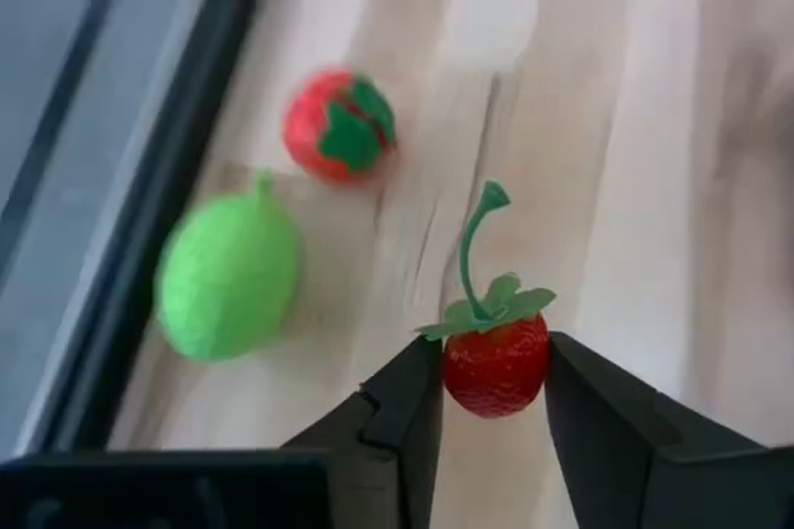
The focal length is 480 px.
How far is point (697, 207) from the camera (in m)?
0.20
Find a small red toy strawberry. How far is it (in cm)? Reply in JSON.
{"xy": [337, 134], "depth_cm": 18.5}
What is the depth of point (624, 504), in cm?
6.5
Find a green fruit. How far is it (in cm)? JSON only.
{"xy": [233, 250], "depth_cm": 17.4}
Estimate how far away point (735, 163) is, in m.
0.20
